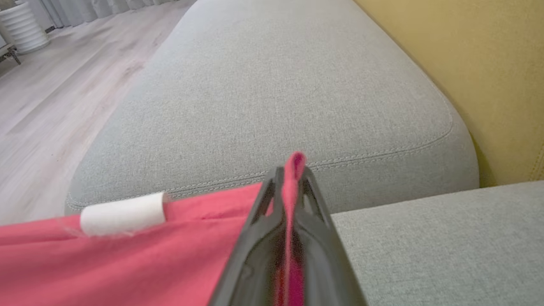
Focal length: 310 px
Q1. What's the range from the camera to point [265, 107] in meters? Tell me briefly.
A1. I'd estimate 0.430 metres.

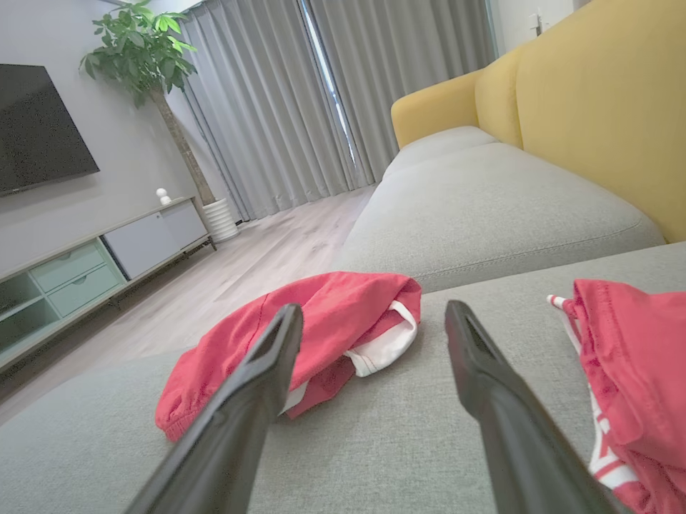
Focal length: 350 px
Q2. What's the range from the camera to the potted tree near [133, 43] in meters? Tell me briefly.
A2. I'd estimate 2.909 metres.

